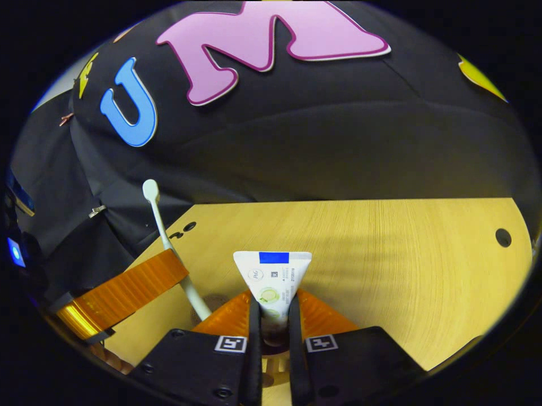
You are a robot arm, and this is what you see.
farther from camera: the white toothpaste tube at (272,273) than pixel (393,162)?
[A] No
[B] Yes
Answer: A
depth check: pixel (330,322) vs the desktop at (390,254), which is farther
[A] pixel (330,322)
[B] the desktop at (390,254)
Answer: B
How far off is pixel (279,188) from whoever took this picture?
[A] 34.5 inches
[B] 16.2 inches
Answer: B
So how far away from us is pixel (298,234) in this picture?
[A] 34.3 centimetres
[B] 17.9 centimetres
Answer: A
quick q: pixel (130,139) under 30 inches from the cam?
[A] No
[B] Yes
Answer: B
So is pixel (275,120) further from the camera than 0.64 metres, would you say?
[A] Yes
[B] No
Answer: B
